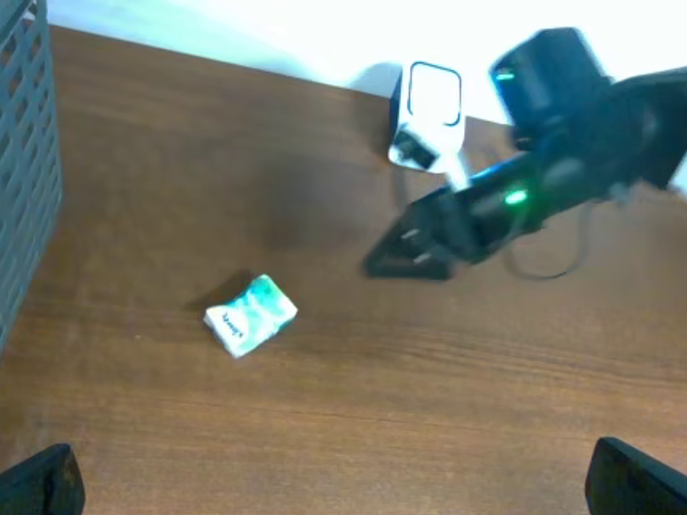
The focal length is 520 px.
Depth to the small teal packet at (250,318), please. ~48.6 cm
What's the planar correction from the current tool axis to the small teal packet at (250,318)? left: 8.3 cm, down: 16.8 cm
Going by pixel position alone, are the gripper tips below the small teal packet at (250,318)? yes
